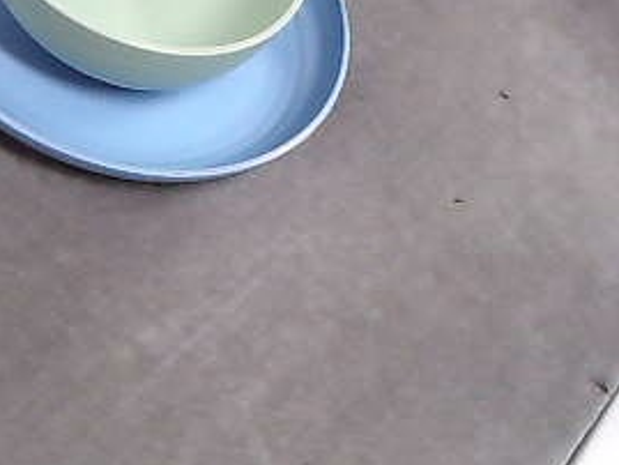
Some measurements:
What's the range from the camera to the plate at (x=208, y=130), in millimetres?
About 454mm
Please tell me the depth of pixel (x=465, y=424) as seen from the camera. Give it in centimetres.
About 42.6cm
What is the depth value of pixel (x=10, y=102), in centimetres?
About 41.5cm
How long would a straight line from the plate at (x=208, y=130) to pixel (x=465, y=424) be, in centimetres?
About 16.6cm
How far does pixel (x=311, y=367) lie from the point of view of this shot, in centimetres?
About 41.3cm
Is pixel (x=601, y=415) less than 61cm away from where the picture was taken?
Yep
